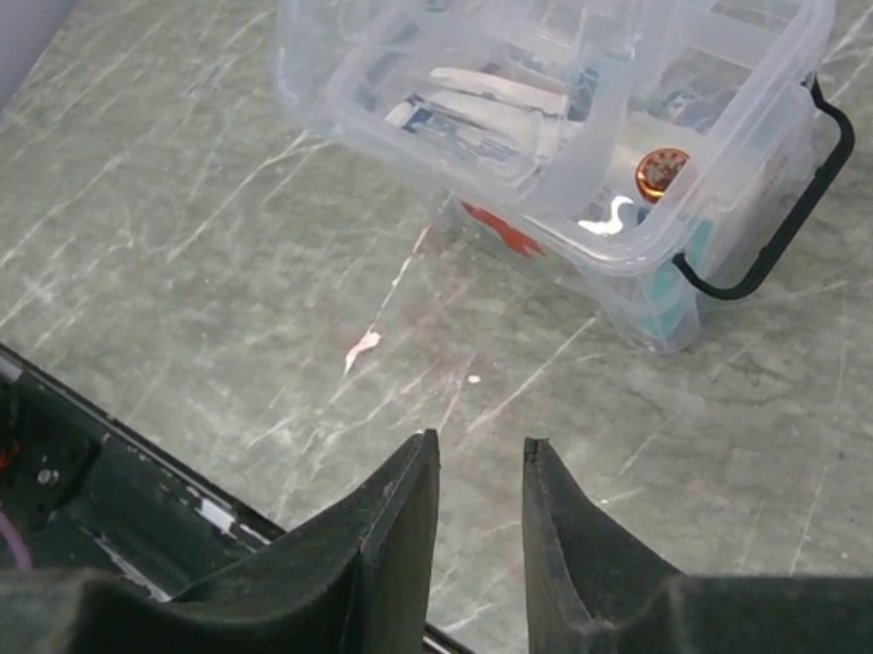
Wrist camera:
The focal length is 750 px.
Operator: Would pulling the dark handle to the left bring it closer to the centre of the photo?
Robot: Yes
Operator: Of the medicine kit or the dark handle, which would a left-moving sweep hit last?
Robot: The medicine kit
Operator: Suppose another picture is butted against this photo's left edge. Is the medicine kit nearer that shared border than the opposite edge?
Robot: No
